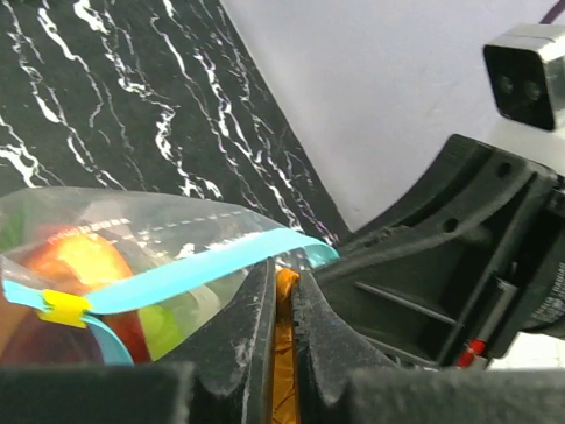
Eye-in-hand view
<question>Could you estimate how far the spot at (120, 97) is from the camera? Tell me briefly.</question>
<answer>That's 0.512 m.</answer>
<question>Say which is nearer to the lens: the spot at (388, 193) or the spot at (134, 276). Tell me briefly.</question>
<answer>Looks like the spot at (134, 276).</answer>
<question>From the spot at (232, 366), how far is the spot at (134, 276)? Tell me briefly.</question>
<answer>Just about 0.101 m.</answer>
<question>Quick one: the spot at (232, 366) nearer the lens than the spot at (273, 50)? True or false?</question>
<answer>true</answer>
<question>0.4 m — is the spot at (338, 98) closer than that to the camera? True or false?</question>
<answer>false</answer>
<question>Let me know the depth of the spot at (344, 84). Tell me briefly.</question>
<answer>It's roughly 0.726 m from the lens.</answer>
